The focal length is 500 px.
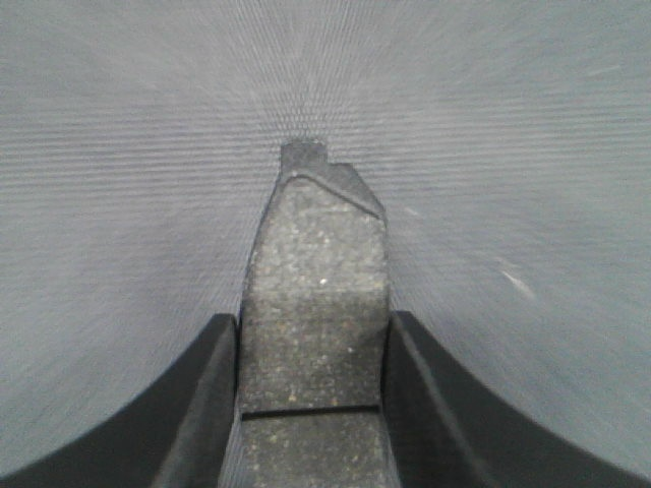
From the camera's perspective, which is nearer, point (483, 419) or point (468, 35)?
point (483, 419)

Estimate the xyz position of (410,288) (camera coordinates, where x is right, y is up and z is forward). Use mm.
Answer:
(33, -22, 172)

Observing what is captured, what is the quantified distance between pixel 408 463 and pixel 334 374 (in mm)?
23

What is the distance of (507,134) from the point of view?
17.4cm

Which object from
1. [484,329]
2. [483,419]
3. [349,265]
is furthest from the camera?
[484,329]

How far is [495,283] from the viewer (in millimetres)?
172

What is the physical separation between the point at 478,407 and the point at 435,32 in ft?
0.447

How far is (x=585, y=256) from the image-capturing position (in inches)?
6.80

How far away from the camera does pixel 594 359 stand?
171 millimetres

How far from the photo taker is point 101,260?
0.565 feet

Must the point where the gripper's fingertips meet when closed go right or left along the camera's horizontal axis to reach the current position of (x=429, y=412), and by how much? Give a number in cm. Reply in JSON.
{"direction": "right", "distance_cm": 2.0}

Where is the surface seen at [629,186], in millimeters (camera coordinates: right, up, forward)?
(108, 12, 174)

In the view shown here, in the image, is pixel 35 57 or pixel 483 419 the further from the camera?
pixel 35 57

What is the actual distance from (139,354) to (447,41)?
0.492 ft

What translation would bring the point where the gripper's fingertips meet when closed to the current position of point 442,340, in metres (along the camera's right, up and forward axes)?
(0.044, -0.010, 0.051)

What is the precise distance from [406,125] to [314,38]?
4.4cm

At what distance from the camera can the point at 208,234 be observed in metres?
0.172

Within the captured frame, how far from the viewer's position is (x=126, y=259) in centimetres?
17.2

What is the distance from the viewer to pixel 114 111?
17.4cm

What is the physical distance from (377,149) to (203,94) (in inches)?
2.48

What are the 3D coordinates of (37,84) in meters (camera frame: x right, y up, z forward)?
(-0.095, 0.047, 0.175)

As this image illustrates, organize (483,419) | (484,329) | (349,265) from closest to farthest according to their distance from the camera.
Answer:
(483,419), (349,265), (484,329)

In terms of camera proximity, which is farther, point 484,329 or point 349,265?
point 484,329

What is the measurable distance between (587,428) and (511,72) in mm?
123

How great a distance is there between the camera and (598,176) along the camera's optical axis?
0.571 ft

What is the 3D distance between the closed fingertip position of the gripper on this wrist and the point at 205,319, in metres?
0.063

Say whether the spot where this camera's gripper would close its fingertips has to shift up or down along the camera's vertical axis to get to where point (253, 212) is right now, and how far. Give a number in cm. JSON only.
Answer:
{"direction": "up", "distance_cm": 3.3}
